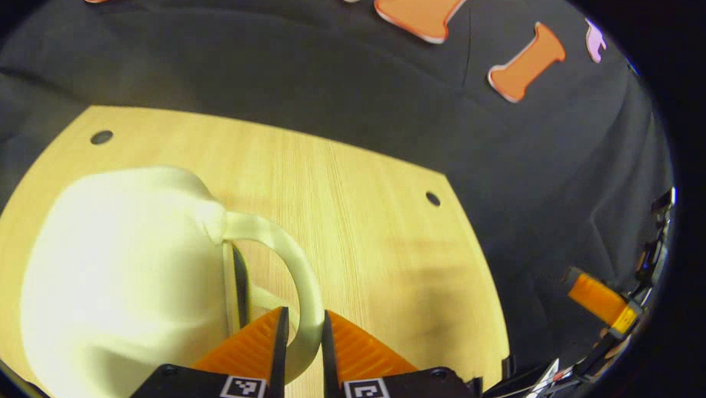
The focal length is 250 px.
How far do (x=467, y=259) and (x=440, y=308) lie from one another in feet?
0.78

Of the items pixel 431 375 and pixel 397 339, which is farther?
pixel 397 339

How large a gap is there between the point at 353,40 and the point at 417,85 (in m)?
0.19

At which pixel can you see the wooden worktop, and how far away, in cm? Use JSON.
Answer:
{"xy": [369, 235], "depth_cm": 56.2}

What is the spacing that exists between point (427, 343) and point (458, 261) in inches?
11.82

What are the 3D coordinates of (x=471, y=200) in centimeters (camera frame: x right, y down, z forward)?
(46.9, 0.2, 89.4)

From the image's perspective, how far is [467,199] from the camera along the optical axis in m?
0.88

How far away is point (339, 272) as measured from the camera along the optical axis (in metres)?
0.46

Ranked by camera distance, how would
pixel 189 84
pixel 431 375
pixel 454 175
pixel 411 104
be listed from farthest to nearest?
pixel 454 175, pixel 411 104, pixel 189 84, pixel 431 375

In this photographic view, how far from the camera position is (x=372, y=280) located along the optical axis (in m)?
0.48

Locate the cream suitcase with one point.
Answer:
(122, 289)

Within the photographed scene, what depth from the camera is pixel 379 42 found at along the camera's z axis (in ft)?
1.30

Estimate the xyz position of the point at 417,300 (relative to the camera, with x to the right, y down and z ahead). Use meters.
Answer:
(0.155, 0.253, 0.499)

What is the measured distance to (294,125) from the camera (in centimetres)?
54.3

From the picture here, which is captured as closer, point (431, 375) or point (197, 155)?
point (431, 375)

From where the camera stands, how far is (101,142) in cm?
35.2

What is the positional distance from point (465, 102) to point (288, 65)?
43.6 centimetres

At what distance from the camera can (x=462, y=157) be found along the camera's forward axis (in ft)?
2.33

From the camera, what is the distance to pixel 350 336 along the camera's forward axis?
0.11 m
